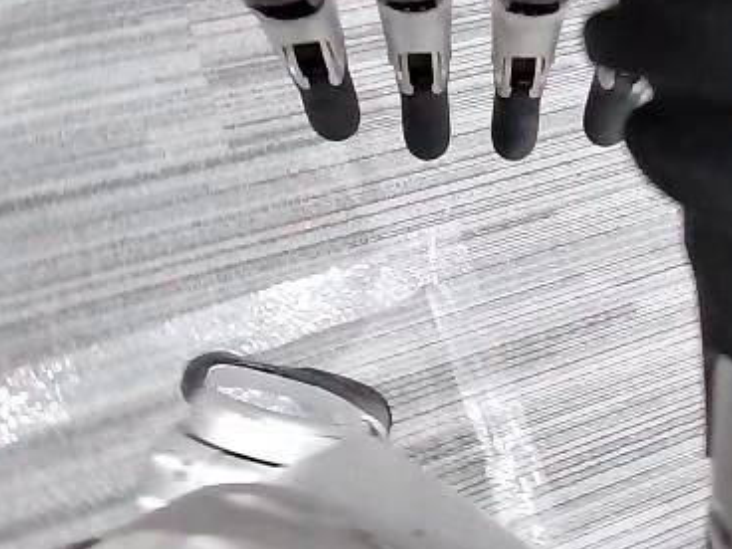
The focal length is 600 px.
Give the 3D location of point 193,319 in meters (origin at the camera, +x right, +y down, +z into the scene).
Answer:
(-0.155, 0.042, 0.606)

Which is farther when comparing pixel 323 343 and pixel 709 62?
pixel 323 343

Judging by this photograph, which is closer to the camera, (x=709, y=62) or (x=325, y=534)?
(x=709, y=62)

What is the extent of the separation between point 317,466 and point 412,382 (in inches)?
14.97

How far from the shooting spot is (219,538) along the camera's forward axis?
0.150m

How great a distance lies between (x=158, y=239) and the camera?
61.7 cm

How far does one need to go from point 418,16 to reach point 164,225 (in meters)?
0.507

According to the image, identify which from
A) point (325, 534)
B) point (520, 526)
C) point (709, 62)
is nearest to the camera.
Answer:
point (709, 62)

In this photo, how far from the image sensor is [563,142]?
0.643m

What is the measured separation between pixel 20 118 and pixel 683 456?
73.6 centimetres

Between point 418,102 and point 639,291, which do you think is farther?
point 639,291

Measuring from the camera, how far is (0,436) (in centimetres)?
59.3

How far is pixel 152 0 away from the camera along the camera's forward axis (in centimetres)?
65.0

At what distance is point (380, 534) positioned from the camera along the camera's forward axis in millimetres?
170

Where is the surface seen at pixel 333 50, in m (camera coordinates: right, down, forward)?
(-0.007, -0.056, 0.158)

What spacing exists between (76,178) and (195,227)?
0.112m

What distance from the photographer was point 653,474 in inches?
23.37

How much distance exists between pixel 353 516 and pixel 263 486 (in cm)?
3.2

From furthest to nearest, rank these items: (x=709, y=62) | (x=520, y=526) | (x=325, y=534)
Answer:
(x=520, y=526) → (x=325, y=534) → (x=709, y=62)

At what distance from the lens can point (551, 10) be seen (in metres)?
0.141

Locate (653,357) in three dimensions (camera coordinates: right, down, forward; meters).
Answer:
(0.315, 0.091, 0.612)

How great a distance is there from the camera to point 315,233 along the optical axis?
619mm

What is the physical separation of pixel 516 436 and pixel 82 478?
15.61 inches
